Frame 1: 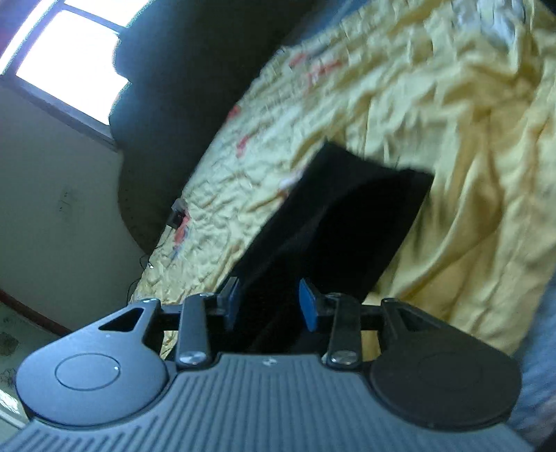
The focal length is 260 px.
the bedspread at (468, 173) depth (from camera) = 11.2 cm
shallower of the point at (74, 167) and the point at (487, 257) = The point at (487, 257)
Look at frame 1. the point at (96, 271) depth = 115.9 cm
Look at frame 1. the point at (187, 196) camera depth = 76.9 cm
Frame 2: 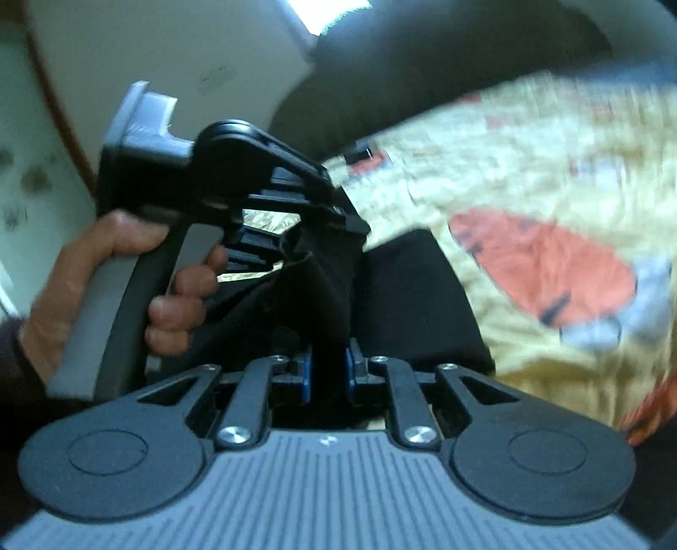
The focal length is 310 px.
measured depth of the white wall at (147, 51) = 98.4 cm
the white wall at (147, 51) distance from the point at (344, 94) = 91.9 cm
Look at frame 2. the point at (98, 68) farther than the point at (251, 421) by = 90.8 cm
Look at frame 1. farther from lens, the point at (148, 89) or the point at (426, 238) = The point at (148, 89)
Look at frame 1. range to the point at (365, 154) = 19.9 cm
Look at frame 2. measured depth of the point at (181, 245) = 15.1 cm
